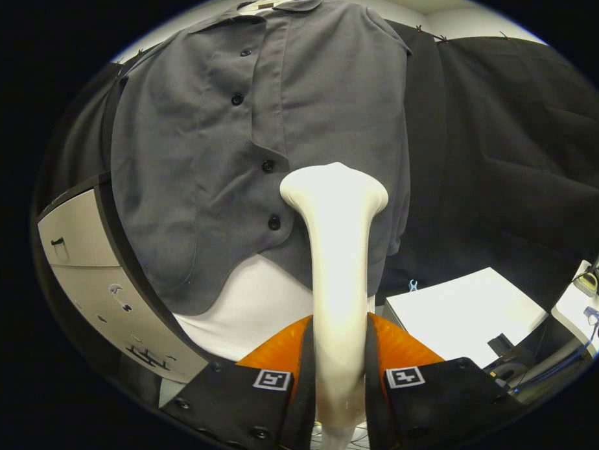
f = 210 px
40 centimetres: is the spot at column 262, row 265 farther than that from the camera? No
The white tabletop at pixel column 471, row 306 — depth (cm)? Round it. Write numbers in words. Forty-five centimetres
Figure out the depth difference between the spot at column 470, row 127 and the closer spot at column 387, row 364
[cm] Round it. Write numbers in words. Sixty-two centimetres
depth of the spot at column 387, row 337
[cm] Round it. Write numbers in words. Ten centimetres
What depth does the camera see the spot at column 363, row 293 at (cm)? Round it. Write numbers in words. Thirteen centimetres
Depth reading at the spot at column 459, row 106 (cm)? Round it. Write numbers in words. Seventy centimetres
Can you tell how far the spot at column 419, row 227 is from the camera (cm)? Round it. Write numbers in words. One hundred seven centimetres
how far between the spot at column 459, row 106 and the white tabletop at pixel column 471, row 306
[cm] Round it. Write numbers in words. One hundred ten centimetres
